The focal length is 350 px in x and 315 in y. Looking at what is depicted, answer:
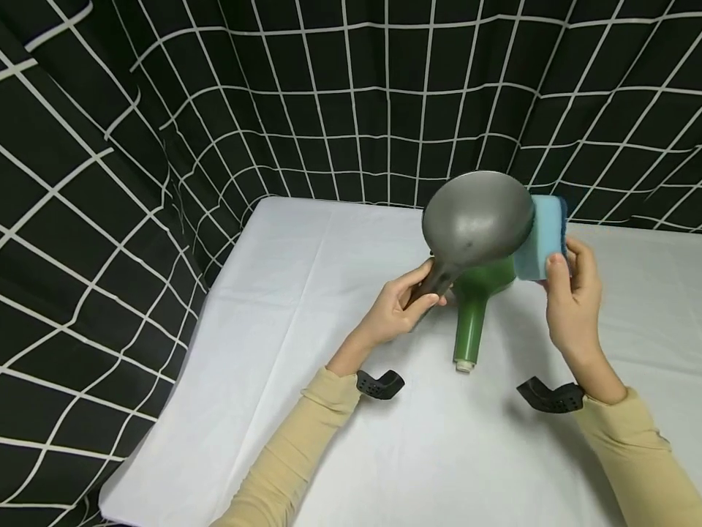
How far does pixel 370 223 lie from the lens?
0.670m

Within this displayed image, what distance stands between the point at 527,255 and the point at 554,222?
1.86 inches

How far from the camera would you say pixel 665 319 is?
20.70 inches

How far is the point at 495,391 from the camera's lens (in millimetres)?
464

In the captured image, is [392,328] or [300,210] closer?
[392,328]

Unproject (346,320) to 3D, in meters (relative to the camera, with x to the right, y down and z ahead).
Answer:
(-0.006, 0.100, 0.550)

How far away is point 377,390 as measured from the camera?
40.9cm

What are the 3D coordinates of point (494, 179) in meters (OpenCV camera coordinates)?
(0.149, -0.096, 0.358)

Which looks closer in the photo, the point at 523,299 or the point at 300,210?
the point at 523,299

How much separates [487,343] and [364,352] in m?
0.207

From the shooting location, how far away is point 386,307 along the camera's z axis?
1.326 ft

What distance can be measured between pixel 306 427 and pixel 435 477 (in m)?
0.173

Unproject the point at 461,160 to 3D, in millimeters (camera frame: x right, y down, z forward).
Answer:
(180, -186, 565)

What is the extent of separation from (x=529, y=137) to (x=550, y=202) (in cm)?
19.4

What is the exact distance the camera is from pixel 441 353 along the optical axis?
505mm

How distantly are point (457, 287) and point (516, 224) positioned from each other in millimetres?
179

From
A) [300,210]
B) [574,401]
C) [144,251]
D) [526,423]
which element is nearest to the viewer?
[574,401]

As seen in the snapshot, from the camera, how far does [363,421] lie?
457 mm

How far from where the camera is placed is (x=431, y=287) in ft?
1.367

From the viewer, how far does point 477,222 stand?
370 millimetres

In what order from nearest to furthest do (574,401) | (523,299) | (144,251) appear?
(574,401), (144,251), (523,299)

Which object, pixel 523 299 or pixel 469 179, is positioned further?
pixel 523 299

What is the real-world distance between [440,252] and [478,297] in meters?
0.167
